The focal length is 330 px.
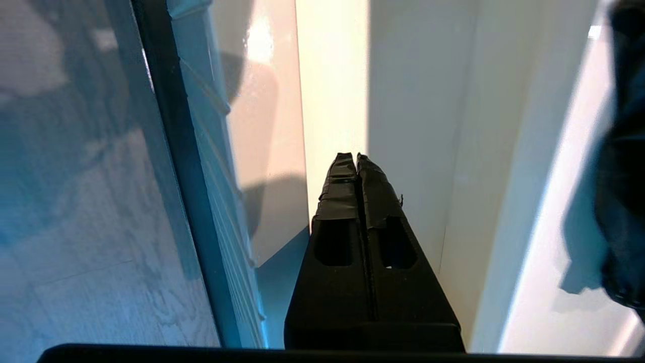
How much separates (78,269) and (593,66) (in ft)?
1.991

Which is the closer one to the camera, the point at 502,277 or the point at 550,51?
the point at 550,51

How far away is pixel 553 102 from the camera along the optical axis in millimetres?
128

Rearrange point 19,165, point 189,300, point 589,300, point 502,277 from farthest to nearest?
point 189,300 → point 19,165 → point 589,300 → point 502,277

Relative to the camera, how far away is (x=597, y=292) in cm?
21.5

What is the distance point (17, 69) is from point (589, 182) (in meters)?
0.530

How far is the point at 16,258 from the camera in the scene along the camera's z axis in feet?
1.417

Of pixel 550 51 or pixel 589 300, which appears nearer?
pixel 550 51

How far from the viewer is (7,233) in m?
0.417

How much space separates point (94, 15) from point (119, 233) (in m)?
0.291

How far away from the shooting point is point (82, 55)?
38.0 centimetres

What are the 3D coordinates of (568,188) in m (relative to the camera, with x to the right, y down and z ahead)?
(0.111, 0.003, 0.147)

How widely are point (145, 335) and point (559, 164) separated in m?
0.657

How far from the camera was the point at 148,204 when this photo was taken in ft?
1.578

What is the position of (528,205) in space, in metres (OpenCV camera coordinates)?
(0.093, 0.010, 0.148)

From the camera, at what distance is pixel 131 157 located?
0.446 metres

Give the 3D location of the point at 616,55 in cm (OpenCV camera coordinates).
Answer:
(10.9, -4.8, 12.1)

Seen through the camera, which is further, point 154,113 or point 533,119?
point 154,113

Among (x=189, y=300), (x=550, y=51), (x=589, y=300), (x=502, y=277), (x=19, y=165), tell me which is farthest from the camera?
(x=189, y=300)

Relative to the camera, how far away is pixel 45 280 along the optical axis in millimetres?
457

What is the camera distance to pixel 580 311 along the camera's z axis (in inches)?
8.55

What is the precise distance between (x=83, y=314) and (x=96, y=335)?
0.048 meters

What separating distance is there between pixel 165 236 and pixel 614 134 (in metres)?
0.541
